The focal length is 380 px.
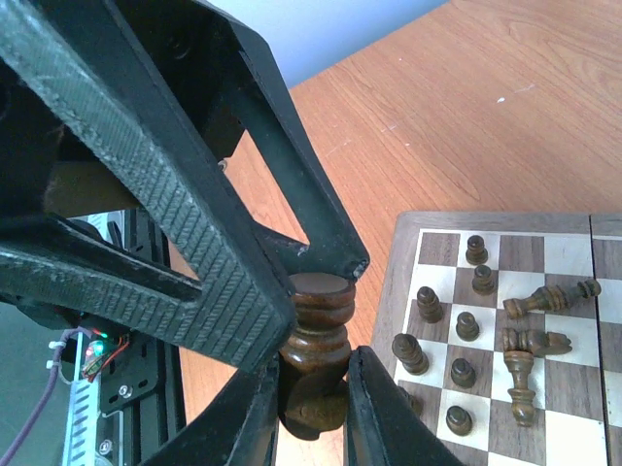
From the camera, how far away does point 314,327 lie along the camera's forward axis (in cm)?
8.1

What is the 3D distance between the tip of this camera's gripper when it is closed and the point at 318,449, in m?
0.230

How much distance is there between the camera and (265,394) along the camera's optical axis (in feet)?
0.227

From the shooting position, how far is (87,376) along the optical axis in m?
0.394

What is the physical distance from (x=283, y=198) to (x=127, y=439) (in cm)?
28.6

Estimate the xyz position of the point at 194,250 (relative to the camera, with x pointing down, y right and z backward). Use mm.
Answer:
(3, -19, -61)

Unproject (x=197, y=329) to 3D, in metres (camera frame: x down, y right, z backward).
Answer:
(0.017, -0.020, -0.066)

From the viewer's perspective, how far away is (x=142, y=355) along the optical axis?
0.389 metres

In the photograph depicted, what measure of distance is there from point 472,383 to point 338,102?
38.1cm

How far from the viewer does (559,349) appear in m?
0.232

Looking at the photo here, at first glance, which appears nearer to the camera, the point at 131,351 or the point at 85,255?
the point at 85,255

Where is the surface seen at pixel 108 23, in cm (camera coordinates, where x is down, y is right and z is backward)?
(-3.3, -3.2, -6.0)

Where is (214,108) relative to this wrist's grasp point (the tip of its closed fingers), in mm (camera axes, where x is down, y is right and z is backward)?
(-67, -29, -12)

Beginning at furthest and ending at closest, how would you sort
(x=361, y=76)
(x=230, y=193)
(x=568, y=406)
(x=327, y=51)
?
(x=327, y=51) → (x=361, y=76) → (x=568, y=406) → (x=230, y=193)

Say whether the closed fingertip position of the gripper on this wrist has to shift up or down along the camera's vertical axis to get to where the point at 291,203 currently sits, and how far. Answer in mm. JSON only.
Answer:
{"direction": "up", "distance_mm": 40}

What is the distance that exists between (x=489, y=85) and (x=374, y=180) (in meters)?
0.170

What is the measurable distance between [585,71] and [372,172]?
0.237 meters

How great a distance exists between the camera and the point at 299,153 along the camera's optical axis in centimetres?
9.5

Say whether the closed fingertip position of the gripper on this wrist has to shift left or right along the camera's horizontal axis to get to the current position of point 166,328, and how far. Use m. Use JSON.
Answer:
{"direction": "left", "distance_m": 0.027}

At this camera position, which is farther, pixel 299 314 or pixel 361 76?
pixel 361 76

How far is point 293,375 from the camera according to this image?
82 millimetres

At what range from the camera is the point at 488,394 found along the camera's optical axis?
0.242 m

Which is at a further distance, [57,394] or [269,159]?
[57,394]

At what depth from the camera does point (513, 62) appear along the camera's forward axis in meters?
0.427

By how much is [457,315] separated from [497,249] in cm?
6.2

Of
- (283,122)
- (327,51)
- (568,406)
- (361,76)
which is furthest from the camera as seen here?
(327,51)

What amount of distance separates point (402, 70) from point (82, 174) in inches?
18.57
